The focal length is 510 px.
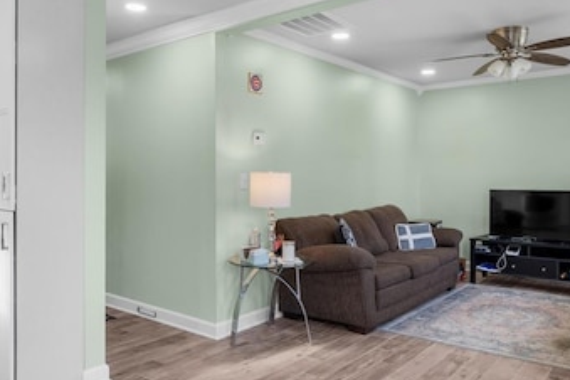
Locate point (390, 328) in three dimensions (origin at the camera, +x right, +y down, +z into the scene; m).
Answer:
(0.89, 1.16, 4.30)

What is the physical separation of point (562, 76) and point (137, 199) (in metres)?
5.11

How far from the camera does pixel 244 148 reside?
4339mm

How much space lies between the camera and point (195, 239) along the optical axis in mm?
4170

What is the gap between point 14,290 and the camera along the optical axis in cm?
273

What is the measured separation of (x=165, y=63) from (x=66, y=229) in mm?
2009

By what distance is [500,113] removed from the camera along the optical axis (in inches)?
258

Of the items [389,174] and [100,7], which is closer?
[100,7]

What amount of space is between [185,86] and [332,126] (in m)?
1.81

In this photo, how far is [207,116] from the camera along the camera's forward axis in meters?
4.08

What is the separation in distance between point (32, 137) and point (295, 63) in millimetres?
2792

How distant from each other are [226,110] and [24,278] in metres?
2.02

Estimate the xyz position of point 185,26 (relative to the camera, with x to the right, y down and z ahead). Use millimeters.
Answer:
(-816, -1350, 4136)

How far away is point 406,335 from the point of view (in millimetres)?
4117

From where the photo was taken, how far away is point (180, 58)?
14.1 feet

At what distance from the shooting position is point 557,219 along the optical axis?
5862 mm

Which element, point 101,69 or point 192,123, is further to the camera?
point 192,123

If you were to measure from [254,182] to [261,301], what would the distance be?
115 cm

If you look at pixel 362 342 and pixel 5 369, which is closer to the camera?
pixel 5 369

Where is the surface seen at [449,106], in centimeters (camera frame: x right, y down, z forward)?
(227, -115, 698)

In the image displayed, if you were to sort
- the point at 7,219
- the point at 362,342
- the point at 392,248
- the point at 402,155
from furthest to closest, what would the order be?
the point at 402,155, the point at 392,248, the point at 362,342, the point at 7,219

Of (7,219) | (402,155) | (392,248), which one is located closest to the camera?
(7,219)

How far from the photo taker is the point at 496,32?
4334 mm
